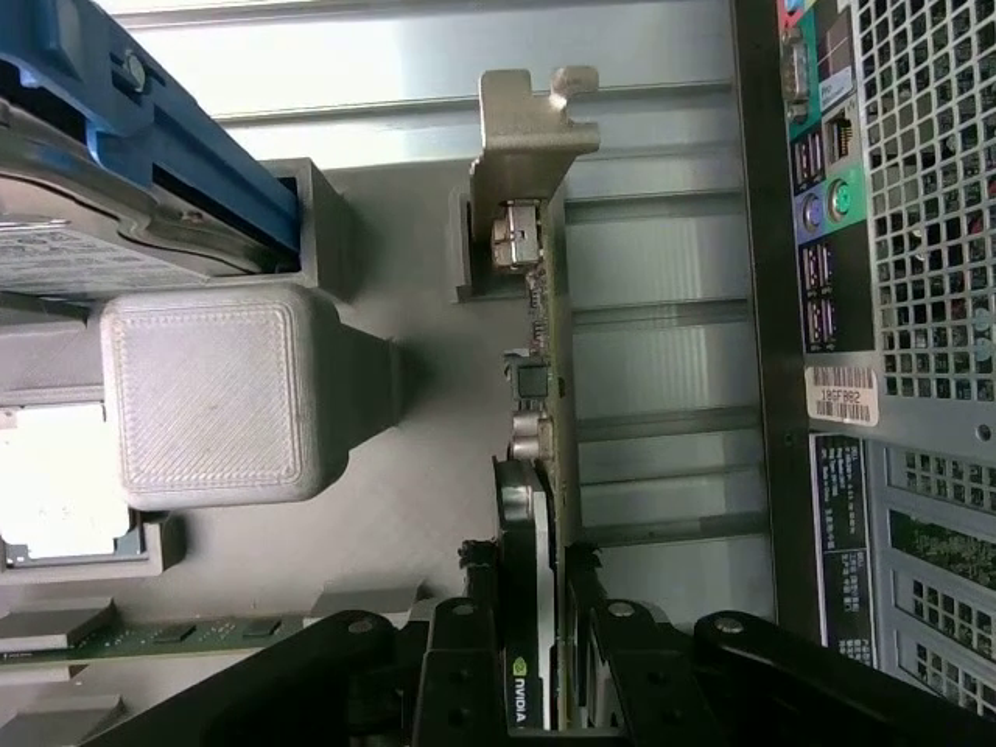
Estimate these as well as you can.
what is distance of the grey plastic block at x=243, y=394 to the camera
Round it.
8 centimeters

